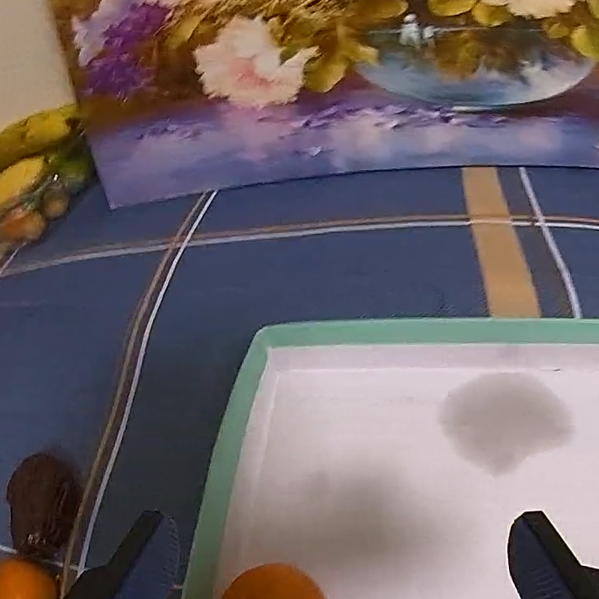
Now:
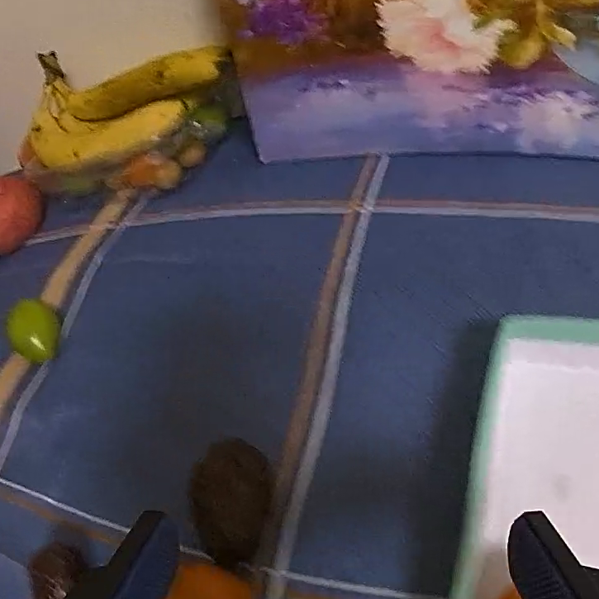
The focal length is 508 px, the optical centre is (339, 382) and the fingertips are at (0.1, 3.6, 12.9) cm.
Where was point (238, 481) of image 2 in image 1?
[36, 489]
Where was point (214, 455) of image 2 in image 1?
[22, 469]
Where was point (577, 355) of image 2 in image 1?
[341, 357]
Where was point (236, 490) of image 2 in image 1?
[34, 497]
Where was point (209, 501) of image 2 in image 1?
[16, 505]
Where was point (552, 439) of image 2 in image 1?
[311, 441]
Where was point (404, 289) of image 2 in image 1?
[201, 313]
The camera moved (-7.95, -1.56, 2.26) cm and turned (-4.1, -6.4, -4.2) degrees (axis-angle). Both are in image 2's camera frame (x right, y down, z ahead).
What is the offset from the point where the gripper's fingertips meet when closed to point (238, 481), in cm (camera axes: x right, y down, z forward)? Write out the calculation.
In image 1: (36, 489)
Lens distortion: too large to triangulate
Depth ≈ 19.8 cm
Right of the camera ≈ -4.1 cm
Down from the camera ≈ 4.0 cm
From the fingertips = (right, down, depth) − fingertips = (-4.1, 4.0, 19.8) − (0.1, 3.6, 12.9) = (-4.2, 0.4, 6.9) cm
Between the fingers? no
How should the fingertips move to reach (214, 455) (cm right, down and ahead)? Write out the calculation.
In image 1: (22, 469)
Lens distortion: too large to triangulate
Depth ≈ 20.6 cm
Right of the camera ≈ -5.2 cm
Down from the camera ≈ 3.1 cm
From the fingertips = (right, down, depth) − fingertips = (-5.2, 3.1, 20.6) − (0.1, 3.6, 12.9) = (-5.3, -0.5, 7.7) cm
Between the fingers? no
